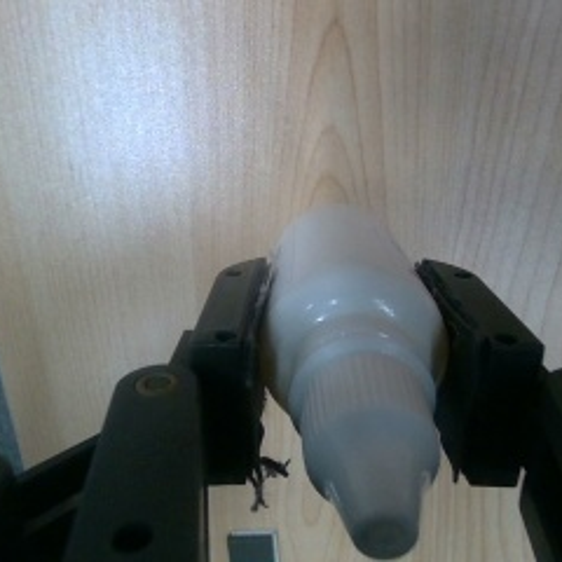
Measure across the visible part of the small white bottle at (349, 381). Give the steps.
Real span: about 2.6 cm
Opposite edges: (270, 381), (436, 381)
Span in the image = 436 - 270 = 166 px
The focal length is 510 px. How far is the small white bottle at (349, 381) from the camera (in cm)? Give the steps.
Distance from the camera = focal length * real span / span in the image = 510 * 2.6 / 166 = 8.0 cm
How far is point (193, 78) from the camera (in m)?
0.154
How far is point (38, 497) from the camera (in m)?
0.064
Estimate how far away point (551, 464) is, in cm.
6.8
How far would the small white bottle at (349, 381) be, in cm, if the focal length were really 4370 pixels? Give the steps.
Distance from the camera = focal length * real span / span in the image = 4370 * 2.6 / 166 = 68.4 cm
